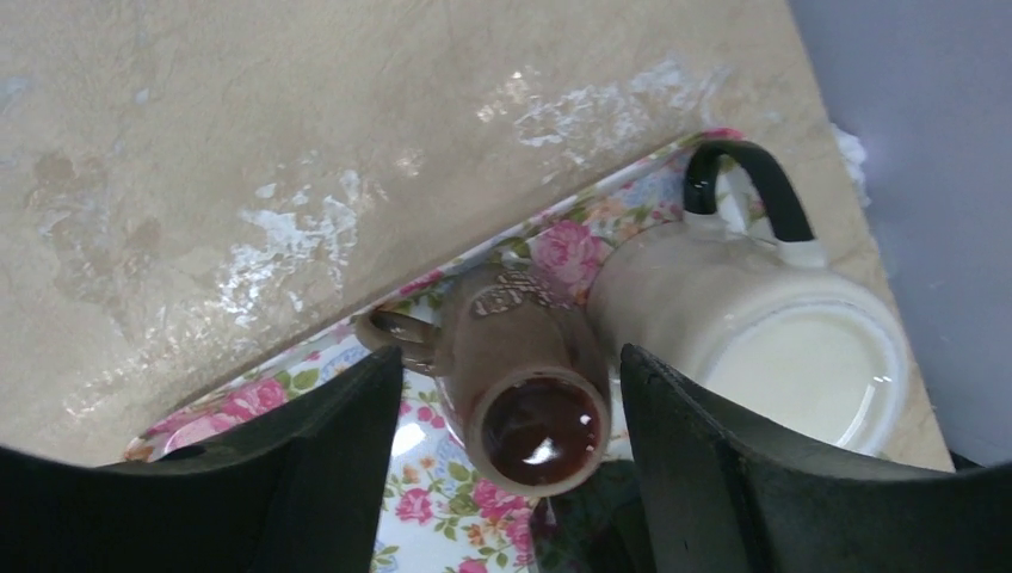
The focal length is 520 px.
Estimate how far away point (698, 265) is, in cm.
17.2
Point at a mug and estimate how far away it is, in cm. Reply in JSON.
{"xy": [732, 303], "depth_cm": 14.9}
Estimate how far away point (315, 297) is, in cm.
21.7
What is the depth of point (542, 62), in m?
0.20
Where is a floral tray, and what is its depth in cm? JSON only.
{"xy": [455, 530], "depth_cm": 25.3}
